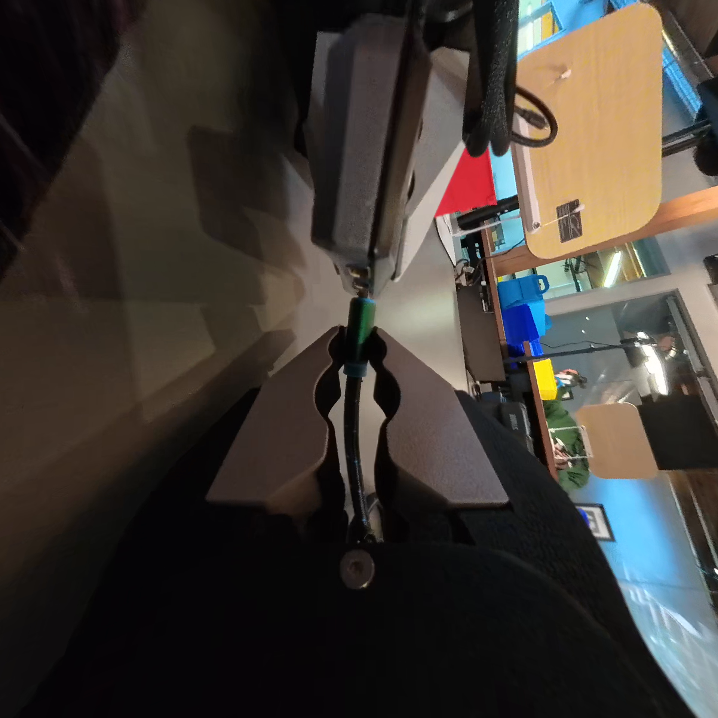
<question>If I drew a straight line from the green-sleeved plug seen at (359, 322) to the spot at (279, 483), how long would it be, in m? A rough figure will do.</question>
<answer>0.07 metres</answer>
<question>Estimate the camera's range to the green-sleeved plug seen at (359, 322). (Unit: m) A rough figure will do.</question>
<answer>0.12 metres</answer>
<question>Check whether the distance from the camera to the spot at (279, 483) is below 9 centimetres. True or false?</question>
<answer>True</answer>
